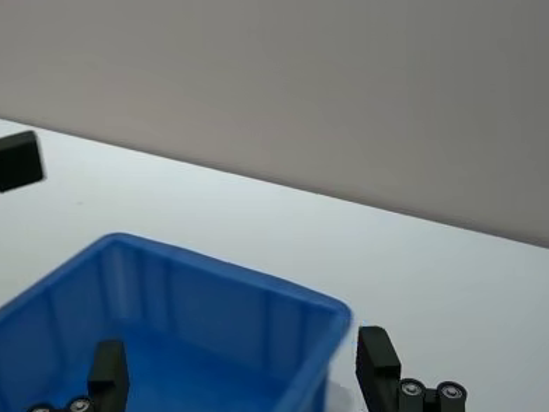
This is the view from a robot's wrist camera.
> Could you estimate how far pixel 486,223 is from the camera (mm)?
Close to 531mm.
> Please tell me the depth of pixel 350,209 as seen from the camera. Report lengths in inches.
Roughly 21.8in from the viewpoint.
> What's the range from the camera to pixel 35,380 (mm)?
Roughly 322mm.
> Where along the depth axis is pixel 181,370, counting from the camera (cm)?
The camera is 35.6cm from pixel 181,370.
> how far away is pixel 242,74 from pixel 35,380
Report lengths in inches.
It comes to 14.2in.
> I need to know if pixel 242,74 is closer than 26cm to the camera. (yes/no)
no
